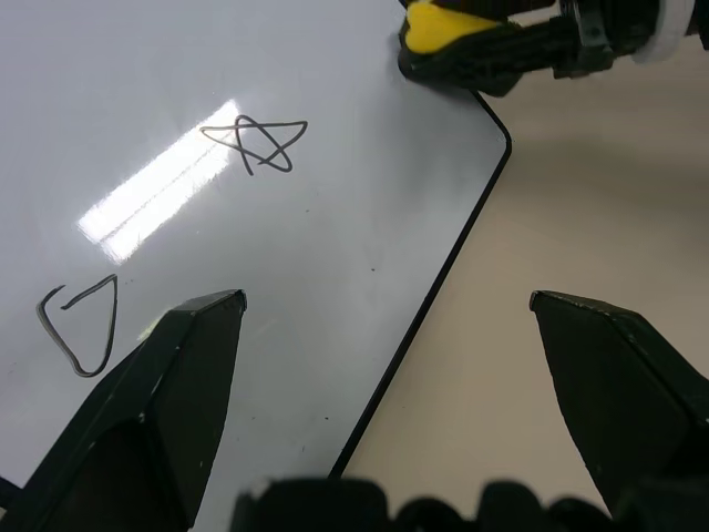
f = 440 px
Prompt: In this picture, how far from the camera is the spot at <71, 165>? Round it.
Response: 15 centimeters

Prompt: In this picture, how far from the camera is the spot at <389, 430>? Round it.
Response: 20 centimeters

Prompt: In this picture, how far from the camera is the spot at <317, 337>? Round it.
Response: 19 centimeters

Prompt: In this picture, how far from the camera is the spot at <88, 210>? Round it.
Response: 15 centimeters

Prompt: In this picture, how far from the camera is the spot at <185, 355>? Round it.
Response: 7 centimeters

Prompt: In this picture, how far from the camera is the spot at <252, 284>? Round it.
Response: 17 centimeters

